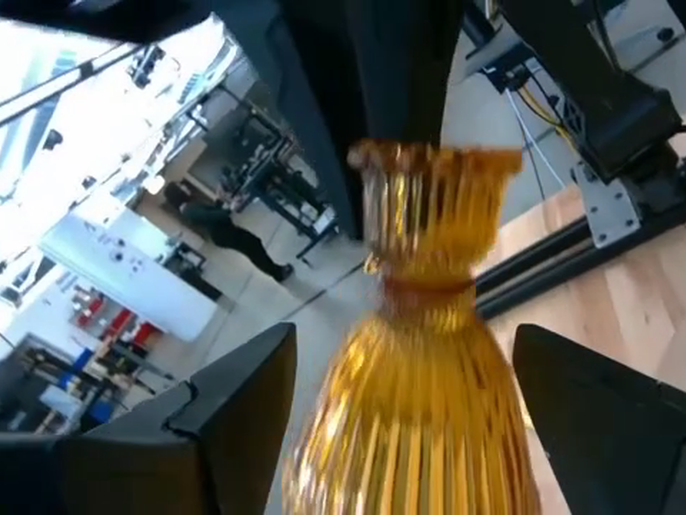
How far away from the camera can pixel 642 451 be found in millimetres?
63

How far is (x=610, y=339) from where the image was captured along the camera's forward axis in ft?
1.437

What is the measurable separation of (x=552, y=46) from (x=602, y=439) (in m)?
0.386

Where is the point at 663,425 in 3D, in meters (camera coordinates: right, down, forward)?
(0.043, 0.023, 0.059)

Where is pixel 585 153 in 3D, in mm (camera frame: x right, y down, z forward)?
(228, -98, 423)

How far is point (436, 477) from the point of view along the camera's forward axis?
9.2cm

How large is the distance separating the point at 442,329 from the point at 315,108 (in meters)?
0.056

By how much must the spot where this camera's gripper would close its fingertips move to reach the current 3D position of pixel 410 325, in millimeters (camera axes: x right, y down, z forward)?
(-1, -5, -7)

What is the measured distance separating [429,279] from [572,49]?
36.8 cm

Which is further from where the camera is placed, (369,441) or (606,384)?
(369,441)

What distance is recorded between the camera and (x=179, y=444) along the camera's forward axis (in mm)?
57

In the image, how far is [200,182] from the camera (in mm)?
4343

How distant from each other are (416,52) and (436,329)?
0.059 meters

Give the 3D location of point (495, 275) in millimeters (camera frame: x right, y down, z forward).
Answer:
(210, 25, 627)

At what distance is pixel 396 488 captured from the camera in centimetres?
9.2

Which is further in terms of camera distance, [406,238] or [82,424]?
[82,424]

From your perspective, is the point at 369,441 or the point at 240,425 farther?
the point at 369,441

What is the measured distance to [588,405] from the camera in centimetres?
7.5

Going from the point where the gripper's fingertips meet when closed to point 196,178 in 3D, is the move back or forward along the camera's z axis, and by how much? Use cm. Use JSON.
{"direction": "forward", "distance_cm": 422.9}

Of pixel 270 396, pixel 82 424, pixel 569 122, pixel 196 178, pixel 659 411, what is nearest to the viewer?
pixel 659 411

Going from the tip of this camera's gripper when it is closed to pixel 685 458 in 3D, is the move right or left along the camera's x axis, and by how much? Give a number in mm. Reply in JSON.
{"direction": "right", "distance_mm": 27}

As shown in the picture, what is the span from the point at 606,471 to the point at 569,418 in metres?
0.011

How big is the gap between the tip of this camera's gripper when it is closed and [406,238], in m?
0.027

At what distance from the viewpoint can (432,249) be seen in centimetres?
9.7

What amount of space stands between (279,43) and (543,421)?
0.096 metres

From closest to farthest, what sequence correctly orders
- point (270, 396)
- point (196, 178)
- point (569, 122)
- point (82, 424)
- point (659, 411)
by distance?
point (659, 411) → point (270, 396) → point (569, 122) → point (82, 424) → point (196, 178)

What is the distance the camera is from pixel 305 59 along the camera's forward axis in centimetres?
10.0
